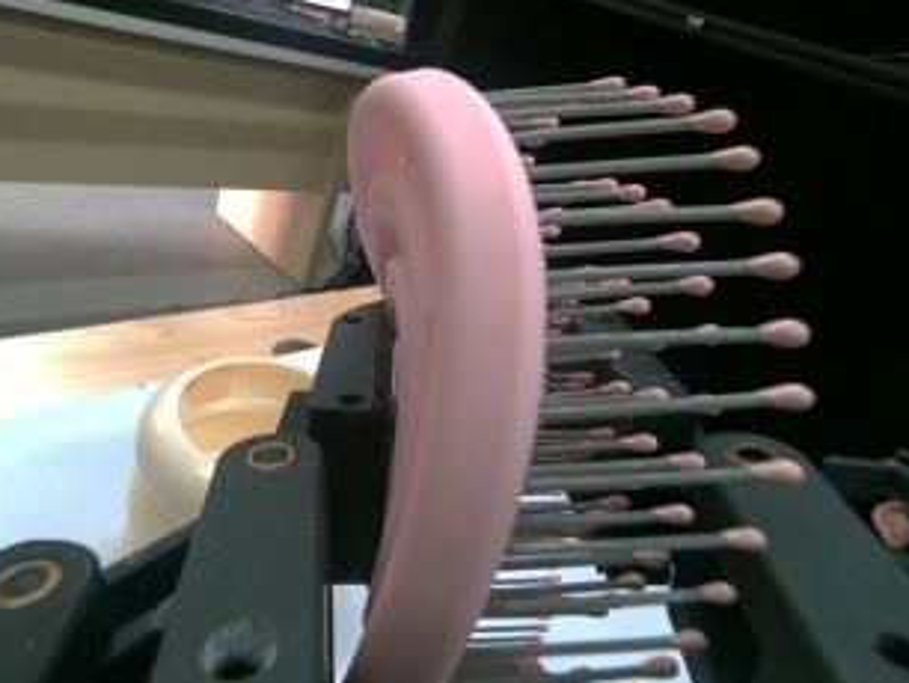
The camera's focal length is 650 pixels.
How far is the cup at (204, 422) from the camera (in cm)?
28.1
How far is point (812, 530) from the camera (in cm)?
6.2
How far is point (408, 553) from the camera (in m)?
0.057
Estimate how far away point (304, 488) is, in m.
0.069
